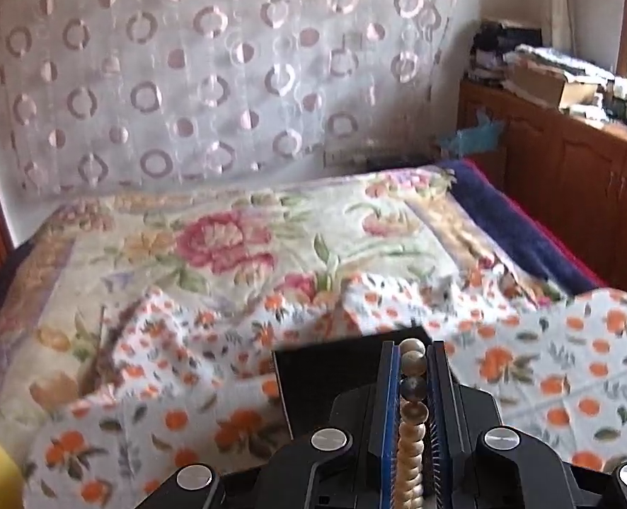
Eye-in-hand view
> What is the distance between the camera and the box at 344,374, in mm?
Approximately 351 millimetres
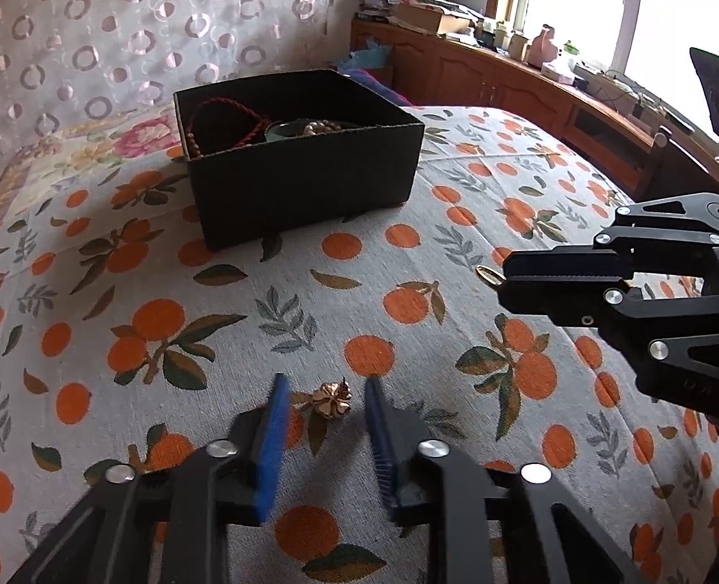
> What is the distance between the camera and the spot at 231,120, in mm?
Approximately 222 millimetres
